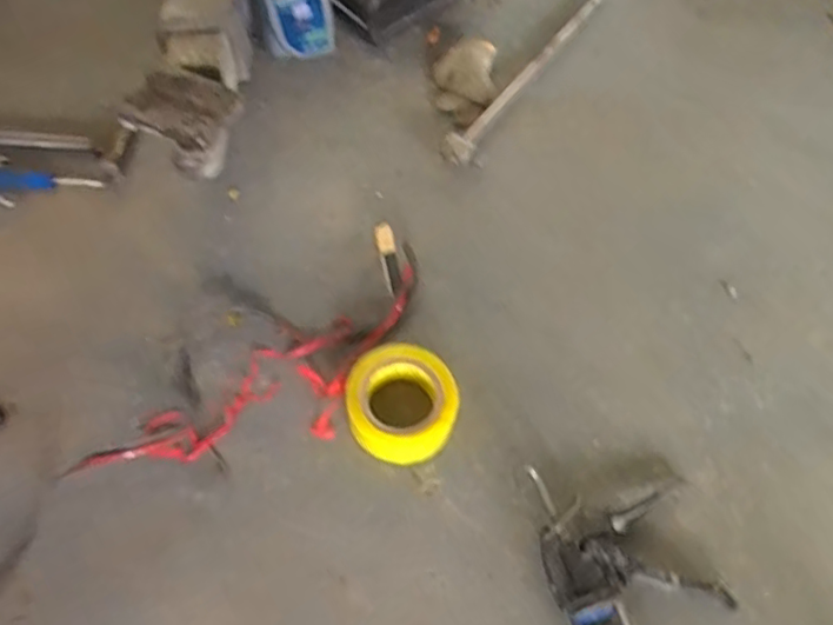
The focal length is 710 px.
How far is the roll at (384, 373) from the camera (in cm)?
75.4
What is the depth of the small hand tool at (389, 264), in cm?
88.9
